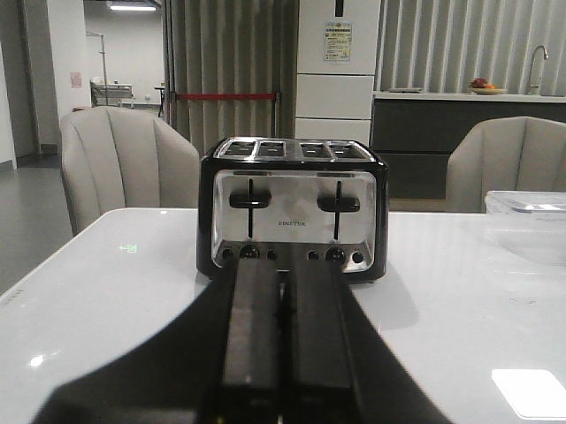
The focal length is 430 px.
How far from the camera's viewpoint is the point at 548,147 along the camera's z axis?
1.573 meters

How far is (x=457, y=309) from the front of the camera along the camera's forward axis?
0.543 m

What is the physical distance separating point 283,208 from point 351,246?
0.104 meters

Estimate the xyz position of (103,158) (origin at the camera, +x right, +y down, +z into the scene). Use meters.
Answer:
(-0.617, -0.116, 1.497)

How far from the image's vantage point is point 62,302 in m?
0.536

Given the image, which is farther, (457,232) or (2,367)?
(457,232)

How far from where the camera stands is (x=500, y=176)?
64.56 inches

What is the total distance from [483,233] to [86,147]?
1.225 meters

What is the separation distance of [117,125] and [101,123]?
5.5cm

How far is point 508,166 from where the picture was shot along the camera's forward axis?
163.6 centimetres

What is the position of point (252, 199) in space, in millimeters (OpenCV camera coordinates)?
(-40, 9, 552)

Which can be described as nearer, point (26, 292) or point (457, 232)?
point (26, 292)

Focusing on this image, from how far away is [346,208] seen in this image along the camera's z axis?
0.550 m

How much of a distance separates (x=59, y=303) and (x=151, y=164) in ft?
3.674

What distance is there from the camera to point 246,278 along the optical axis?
10.6cm

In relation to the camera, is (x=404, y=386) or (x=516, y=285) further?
(x=516, y=285)

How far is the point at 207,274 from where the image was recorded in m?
0.584

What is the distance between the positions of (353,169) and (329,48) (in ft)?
9.069

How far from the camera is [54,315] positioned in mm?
504

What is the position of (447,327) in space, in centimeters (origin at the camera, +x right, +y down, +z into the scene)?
(18.8, 15.6, 50.4)

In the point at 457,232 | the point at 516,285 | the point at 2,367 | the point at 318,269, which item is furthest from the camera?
the point at 457,232

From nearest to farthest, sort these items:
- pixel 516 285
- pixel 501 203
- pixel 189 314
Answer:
pixel 189 314, pixel 516 285, pixel 501 203

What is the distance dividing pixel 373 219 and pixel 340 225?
1.75 inches
